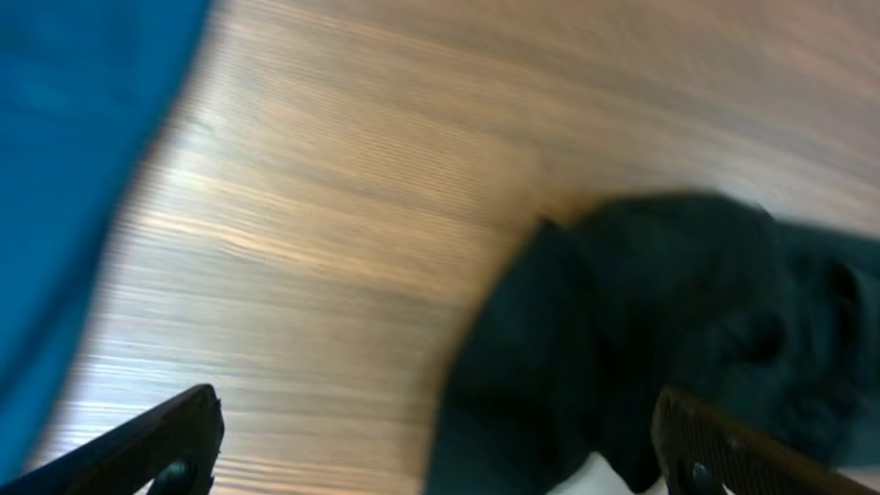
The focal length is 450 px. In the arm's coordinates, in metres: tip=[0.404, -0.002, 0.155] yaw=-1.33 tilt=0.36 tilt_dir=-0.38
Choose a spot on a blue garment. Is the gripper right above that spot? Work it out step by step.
Blue garment: at (96, 54)
Spot straight below the gripper: (375, 259)
Offset right in the image ≈ -0.127 m
Offset up in the image ≈ 0.101 m
Image right, in the arm's axes = (cos(yaw), sin(yaw)) = (cos(-1.33), sin(-1.33)) = (0.238, -0.971)
Image up, in the arm's axes = (-sin(yaw), cos(yaw)) = (0.971, 0.238)
Move = offset right × image right + offset up × image up = -0.127 × (0.238, -0.971) + 0.101 × (0.971, 0.238) = (0.068, 0.147) m
Goal = tip + move = (0.404, -0.002) + (0.068, 0.147) = (0.472, 0.145) m
Distance to move = √(0.068² + 0.147²) = 0.162 m
Lined up (within 0.02 m)? 0.162 ≥ 0.02, so no
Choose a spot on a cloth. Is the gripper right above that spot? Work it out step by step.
Cloth: at (692, 294)
Spot straight below the gripper: (375, 259)
Offset right in the image ≈ 0.200 m
Offset up in the image ≈ -0.025 m
Image right, in the arm's axes = (cos(yaw), sin(yaw)) = (cos(-1.33), sin(-1.33)) = (0.238, -0.971)
Image up, in the arm's axes = (-sin(yaw), cos(yaw)) = (0.971, 0.238)
Move = offset right × image right + offset up × image up = 0.200 × (0.238, -0.971) + (-0.025) × (0.971, 0.238) = (0.023, -0.200) m
Goal = tip + move = (0.404, -0.002) + (0.023, -0.200) = (0.427, -0.202) m
Distance to move = √(0.023² + (-0.200)²) = 0.201 m
Lined up (within 0.02 m)? 0.201 ≥ 0.02, so no
